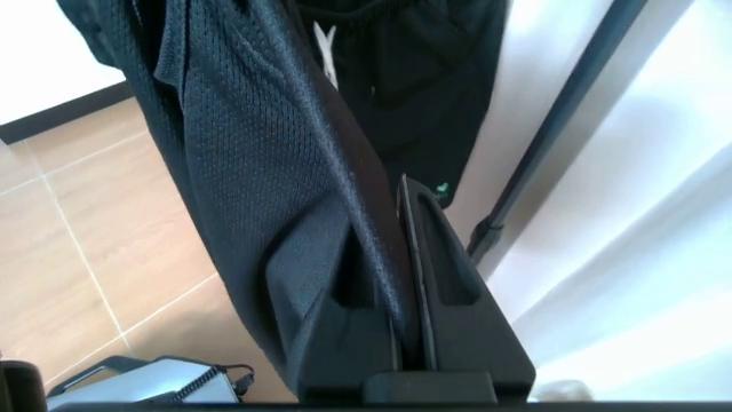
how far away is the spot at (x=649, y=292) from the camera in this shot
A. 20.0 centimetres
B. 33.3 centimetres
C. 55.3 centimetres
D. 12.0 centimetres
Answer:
C
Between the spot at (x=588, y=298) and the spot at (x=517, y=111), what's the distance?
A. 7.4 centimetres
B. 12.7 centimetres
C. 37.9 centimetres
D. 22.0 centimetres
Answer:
C
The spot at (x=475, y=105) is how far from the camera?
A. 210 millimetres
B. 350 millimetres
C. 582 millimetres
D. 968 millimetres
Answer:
C
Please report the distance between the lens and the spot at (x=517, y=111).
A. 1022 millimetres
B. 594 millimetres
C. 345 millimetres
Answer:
B
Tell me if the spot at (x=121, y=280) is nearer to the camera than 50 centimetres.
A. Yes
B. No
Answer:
B
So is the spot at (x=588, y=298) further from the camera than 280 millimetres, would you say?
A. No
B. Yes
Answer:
B
